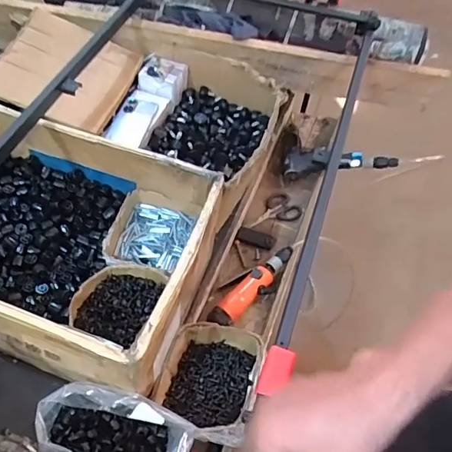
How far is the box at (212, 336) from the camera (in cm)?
71.5
